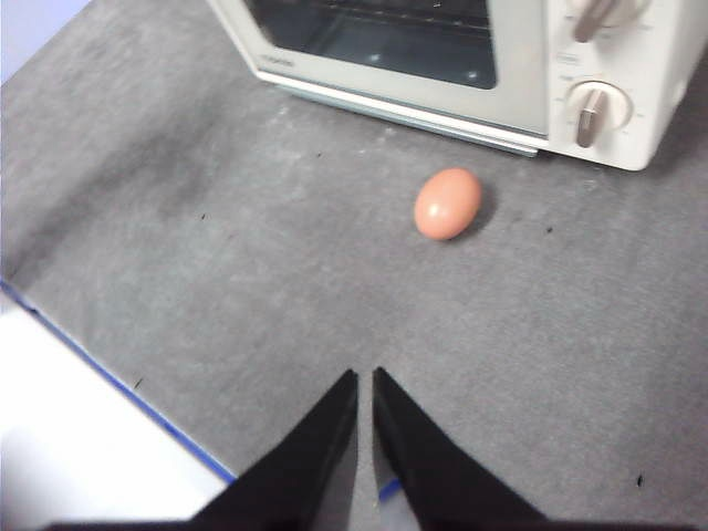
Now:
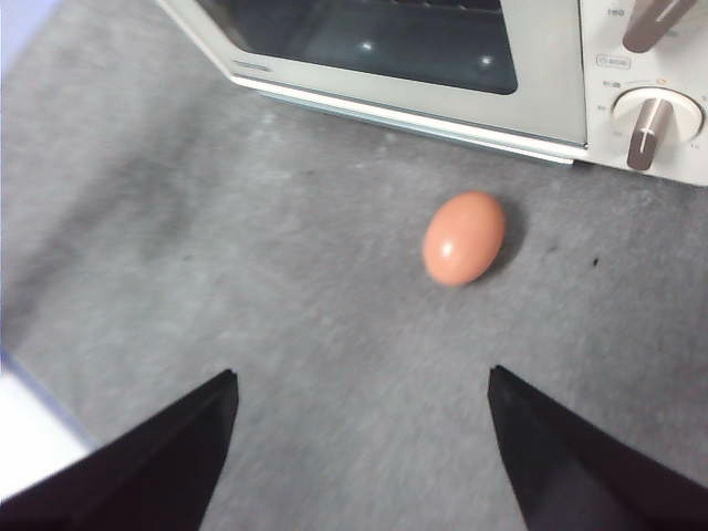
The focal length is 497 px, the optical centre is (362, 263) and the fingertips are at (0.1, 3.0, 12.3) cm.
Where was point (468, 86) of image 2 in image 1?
[457, 82]
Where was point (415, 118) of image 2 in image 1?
[412, 112]
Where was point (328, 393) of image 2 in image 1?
[324, 323]
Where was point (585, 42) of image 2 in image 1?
[548, 43]
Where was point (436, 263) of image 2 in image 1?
[423, 222]
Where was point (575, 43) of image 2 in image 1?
[541, 45]
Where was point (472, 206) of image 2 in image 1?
[456, 177]
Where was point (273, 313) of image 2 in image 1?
[279, 262]
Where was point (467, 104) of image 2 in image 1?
[455, 98]
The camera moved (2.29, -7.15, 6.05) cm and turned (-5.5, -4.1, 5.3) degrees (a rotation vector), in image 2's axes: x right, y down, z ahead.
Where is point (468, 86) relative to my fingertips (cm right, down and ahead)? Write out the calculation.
Same point in image 1: (457, 82)
Lens distortion: small
Without the rotation = (457, 82) rotated by (5.5, 4.1, -5.3) degrees = (479, 12)
Parallax in y = 12 - 86 = -74 px
Pixels from centre = 12 - 263 = -251 px
Depth = (focal length * move down - pixels from centre * move ahead) / parallax = (497 * (-7.15) - (-251) * 6.05) / (-74) = (-3553.55 - (-1518.55)) / (-74) = -2035 / (-74) = 27.5 cm
Right of the camera = (x - centre x) * depth / focal length = (468 - 362) * 27.5 / 497 = 5.9 cm
Down from the camera = (y - centre y) * depth / focal length = (86 - 263) * 27.5 / 497 = -9.8 cm
From the fingertips = (right, down, depth) - fingertips = (5.9, -9.8, 27.5) - (0.1, 3.0, 12.3) = (5.8, -12.8, 15.2) cm
Between the fingers? no
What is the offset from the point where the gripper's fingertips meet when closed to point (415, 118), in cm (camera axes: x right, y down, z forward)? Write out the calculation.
Same point in image 1: (412, 112)
Lens distortion: small
Without the rotation = (412, 112) rotated by (5.5, 4.1, -5.3) degrees = (434, 51)
Parallax in y = 51 - 118 = -67 px
Pixels from centre = 51 - 263 = -212 px
Depth = (focal length * move down - pixels from centre * move ahead) / parallax = (497 * (-7.15) - (-212) * 6.05) / (-67) = (-3553.55 - (-1282.6)) / (-67) = -2270.95 / (-67) = 33.9 cm
Right of the camera = (x - centre x) * depth / focal length = (415 - 362) * 33.9 / 497 = 3.6 cm
Down from the camera = (y - centre y) * depth / focal length = (118 - 263) * 33.9 / 497 = -9.9 cm
From the fingertips = (right, down, depth) - fingertips = (3.6, -9.9, 33.9) - (0.1, 3.0, 12.3) = (3.5, -12.9, 21.6) cm
Between the fingers? no
